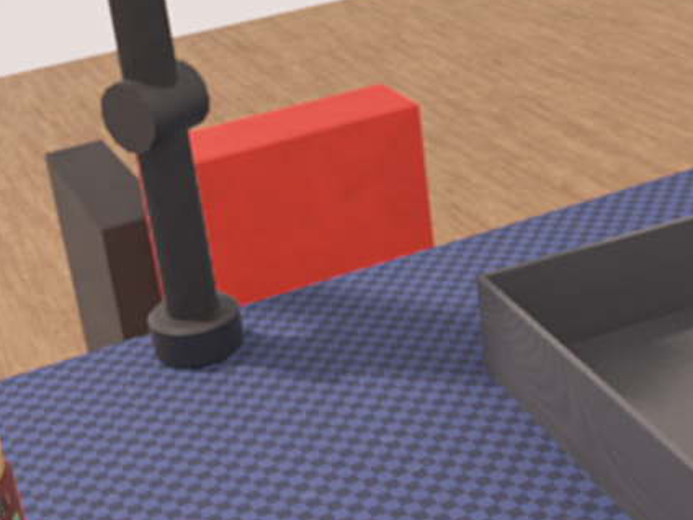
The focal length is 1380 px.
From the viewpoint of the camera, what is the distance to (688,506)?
0.74 meters

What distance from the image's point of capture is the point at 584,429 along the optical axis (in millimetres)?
848

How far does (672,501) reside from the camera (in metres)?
0.76

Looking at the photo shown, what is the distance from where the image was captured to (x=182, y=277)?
3.370ft

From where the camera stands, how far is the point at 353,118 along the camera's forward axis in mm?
2022

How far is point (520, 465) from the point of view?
880 mm

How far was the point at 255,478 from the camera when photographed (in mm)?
906
